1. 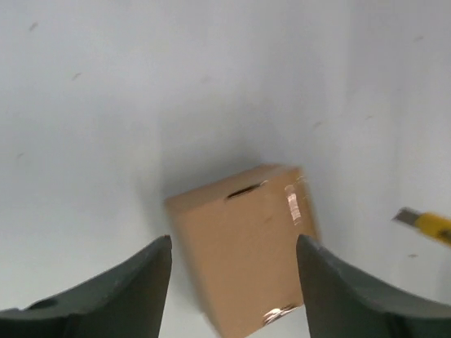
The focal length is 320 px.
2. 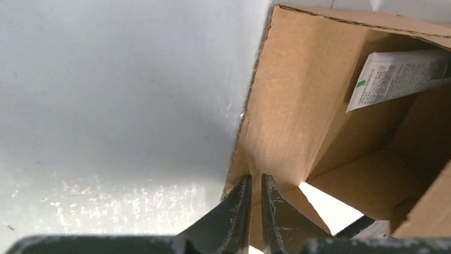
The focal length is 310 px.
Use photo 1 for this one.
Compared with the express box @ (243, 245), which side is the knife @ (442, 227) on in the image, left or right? right
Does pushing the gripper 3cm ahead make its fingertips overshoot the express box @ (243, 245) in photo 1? No.
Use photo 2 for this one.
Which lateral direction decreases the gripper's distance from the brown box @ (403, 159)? right
